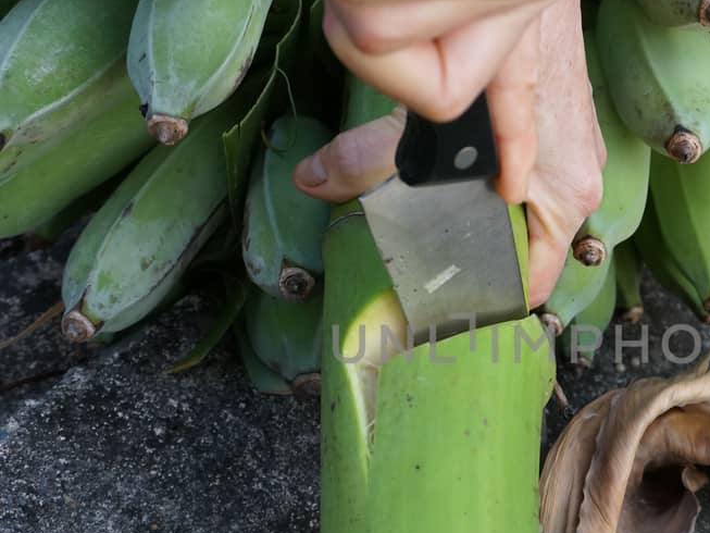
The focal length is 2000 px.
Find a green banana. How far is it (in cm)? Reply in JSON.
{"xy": [148, 231], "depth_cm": 78.4}
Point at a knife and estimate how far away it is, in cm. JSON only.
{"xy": [434, 160], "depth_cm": 63.0}
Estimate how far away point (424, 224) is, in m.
0.664
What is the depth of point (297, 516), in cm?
81.7
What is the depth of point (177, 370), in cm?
84.4
